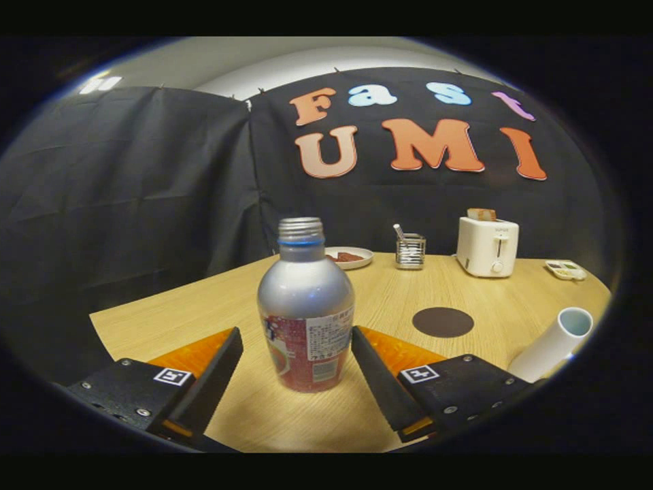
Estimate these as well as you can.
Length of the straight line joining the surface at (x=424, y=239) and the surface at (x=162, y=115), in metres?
The distance is about 1.36 m.
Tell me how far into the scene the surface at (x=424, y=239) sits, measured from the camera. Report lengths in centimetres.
Around 61 cm.
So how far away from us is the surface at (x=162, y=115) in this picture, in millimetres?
Somewhere near 725 mm.
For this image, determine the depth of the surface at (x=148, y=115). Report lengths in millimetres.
659 mm.
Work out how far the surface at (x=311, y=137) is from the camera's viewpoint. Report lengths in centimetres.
Approximately 108 cm.
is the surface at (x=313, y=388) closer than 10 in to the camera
yes
